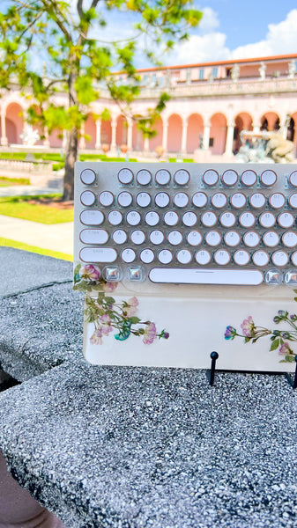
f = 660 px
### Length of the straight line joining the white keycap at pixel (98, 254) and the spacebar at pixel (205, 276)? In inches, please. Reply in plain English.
From the white keycap at pixel (98, 254) to the spacebar at pixel (205, 276) it is 4.6 inches.

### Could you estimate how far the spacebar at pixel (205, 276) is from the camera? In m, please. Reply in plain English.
The spacebar at pixel (205, 276) is at a depth of 0.703 metres.

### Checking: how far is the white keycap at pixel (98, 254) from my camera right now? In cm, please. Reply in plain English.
In camera coordinates, the white keycap at pixel (98, 254) has a depth of 70.2 centimetres.

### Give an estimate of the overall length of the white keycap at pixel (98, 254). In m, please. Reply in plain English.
The real-world length of the white keycap at pixel (98, 254) comes to approximately 0.039 metres.

